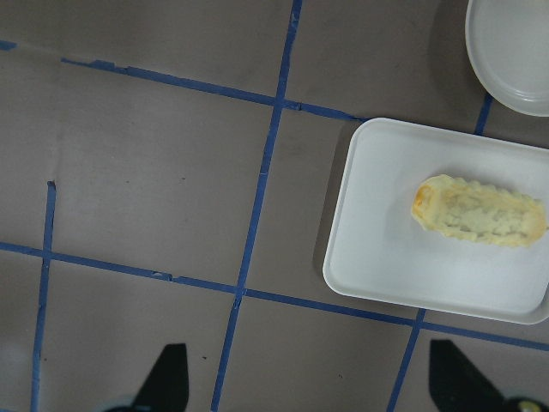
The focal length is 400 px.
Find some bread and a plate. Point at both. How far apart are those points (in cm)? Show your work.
Bread: at (475, 212), depth ≈ 44.5 cm
Plate: at (382, 257), depth ≈ 50.2 cm
Gap across the image ≈ 10.6 cm
Depth gap = 50.2 - 44.5 = 5.7 cm
Straight-line distance = √(gap across the image² + depth gap²) = √(10.6² + 5.7²) = 12.0 cm
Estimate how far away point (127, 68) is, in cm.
45.1
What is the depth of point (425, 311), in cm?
52.0
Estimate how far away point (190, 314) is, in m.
0.52
